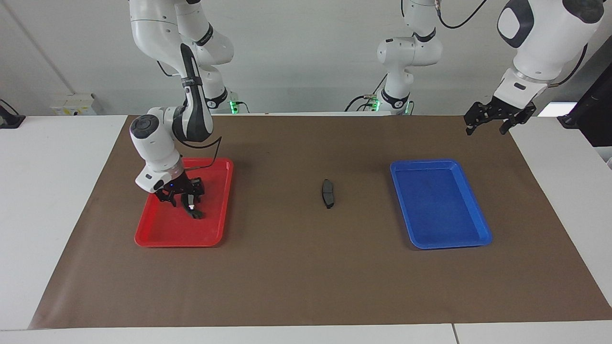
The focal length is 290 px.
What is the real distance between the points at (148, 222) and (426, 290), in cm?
87.1
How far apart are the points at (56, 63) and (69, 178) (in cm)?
108.3
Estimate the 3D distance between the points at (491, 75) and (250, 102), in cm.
156.6
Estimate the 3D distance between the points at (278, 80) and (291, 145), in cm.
85.0
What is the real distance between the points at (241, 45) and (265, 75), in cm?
23.4
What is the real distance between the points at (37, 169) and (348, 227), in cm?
112.4
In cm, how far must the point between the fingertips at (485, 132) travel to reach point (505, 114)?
8.2
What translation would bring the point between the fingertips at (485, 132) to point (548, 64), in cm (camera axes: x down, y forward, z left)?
-9.9, -22.6, 1.8
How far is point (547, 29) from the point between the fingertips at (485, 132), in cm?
30.0
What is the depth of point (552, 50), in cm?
53.7
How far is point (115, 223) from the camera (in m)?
0.944
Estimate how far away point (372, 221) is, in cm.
96.6
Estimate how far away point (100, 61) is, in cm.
168.4
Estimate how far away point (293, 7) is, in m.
1.491
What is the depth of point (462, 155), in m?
1.136
